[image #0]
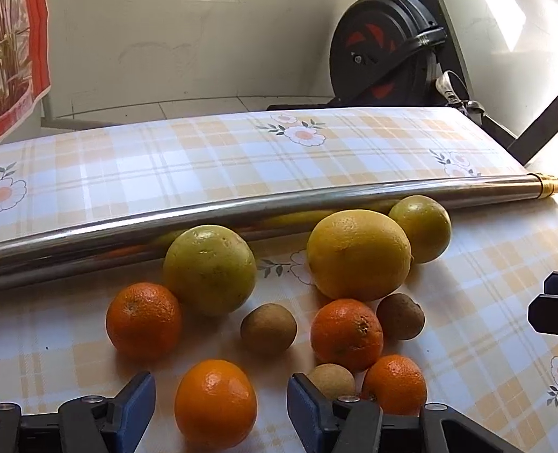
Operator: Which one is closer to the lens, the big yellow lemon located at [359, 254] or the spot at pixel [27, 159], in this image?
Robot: The big yellow lemon located at [359, 254]
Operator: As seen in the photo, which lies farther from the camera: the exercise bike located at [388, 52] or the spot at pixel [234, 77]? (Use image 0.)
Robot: The spot at pixel [234, 77]
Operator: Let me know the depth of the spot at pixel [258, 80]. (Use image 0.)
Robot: 1.45 metres
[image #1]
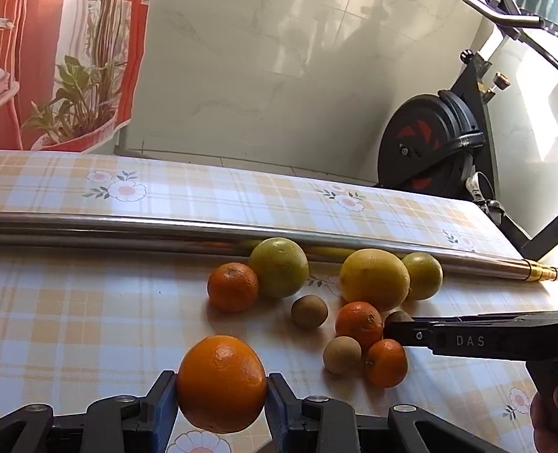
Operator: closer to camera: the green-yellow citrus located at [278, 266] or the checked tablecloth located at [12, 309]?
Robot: The checked tablecloth
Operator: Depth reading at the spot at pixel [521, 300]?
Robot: 0.46 metres
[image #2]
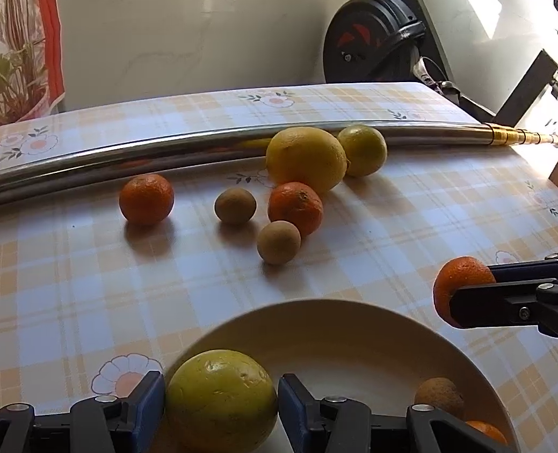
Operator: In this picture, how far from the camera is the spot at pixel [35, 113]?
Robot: 0.90 metres
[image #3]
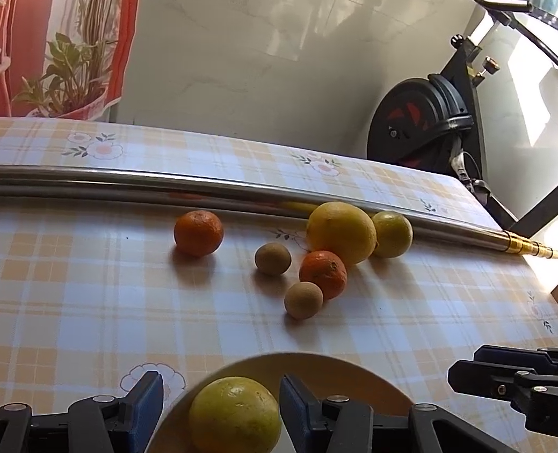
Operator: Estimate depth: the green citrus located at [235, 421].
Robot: 0.17 metres
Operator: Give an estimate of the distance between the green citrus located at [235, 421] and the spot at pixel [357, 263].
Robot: 0.21 metres
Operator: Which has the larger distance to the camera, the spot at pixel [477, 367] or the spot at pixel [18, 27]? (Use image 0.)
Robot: The spot at pixel [18, 27]
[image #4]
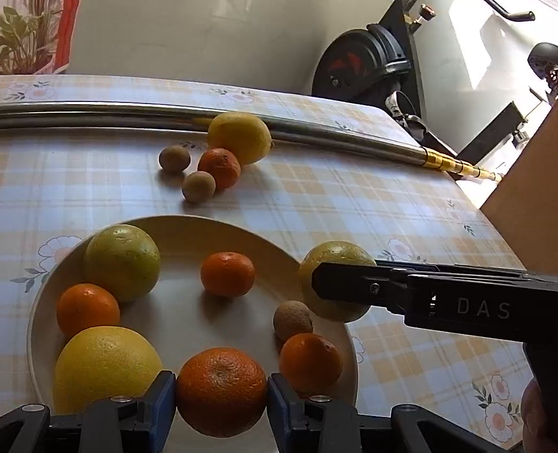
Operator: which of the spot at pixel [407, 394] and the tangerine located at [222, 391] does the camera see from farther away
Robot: The spot at pixel [407, 394]
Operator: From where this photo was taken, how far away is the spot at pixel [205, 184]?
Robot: 0.33 metres
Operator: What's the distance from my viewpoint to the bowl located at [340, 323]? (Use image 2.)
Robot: 0.21 metres
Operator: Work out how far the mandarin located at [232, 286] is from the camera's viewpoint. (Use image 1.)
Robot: 0.28 metres
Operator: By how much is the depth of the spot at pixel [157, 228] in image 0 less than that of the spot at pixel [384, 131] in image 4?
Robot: 0.43 metres
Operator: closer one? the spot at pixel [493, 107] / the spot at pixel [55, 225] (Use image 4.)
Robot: The spot at pixel [55, 225]
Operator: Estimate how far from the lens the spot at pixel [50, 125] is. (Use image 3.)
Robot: 0.40 metres
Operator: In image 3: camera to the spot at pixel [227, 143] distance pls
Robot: 0.48 metres
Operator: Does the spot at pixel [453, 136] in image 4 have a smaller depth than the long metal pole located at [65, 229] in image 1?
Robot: No
